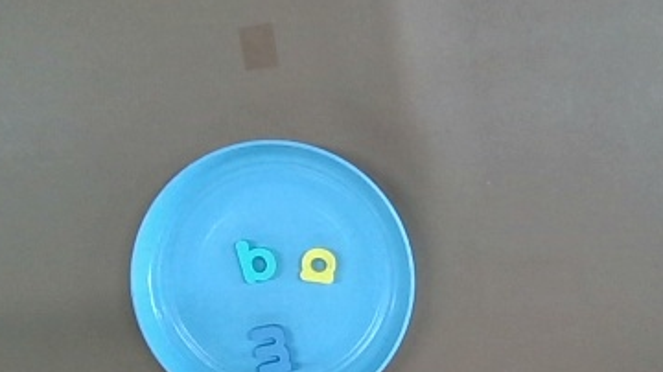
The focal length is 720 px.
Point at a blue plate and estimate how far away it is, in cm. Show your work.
Position in the image: (273, 266)
Edges: (131, 280), (413, 280)
Apparent size = 413 − 131 = 282 px
Actual size ≈ 19.6 cm
Distance = focal length × actual size ÷ apparent size = 720 × 19.6 ÷ 282 = 50.0 cm
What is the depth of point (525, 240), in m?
0.53
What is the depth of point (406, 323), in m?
0.51
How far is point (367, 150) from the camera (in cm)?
51.3
